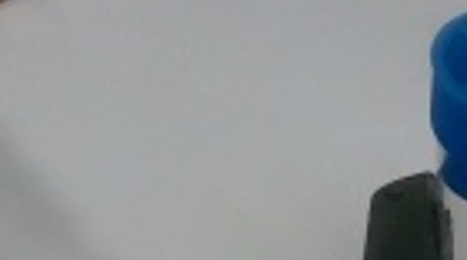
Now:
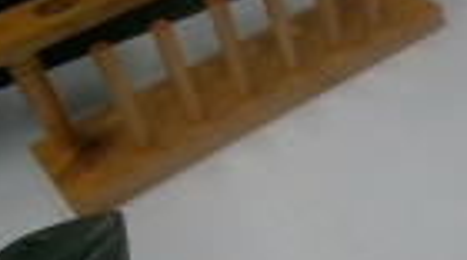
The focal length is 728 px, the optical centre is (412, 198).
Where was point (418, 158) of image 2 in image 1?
[106, 74]
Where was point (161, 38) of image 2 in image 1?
out of view
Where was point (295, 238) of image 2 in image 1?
out of view
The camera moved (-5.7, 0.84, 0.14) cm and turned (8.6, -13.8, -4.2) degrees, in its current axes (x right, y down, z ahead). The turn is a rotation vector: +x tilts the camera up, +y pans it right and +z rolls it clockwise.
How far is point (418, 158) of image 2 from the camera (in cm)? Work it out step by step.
Same point in image 1: (106, 74)
Lens distortion: small
Without the rotation = (106, 74) rotated by (-8.6, 13.8, 4.2) degrees = (305, 175)
Disparity in x = 305 - 418 = -113 px
Pixels from centre = 305 - 412 = -107 px
Depth = (focal length · move right - pixels from centre · move ahead) / disparity = (728 · (-5.7) - (-107) · 0.14) / (-113) = (-4149.6 - (-14.98)) / (-113) = -4134.62 / (-113) = 36.6 cm
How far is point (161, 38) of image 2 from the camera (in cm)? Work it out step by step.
Same point in image 1: out of view, so can't triangulate
Depth ≈ 35.2 cm
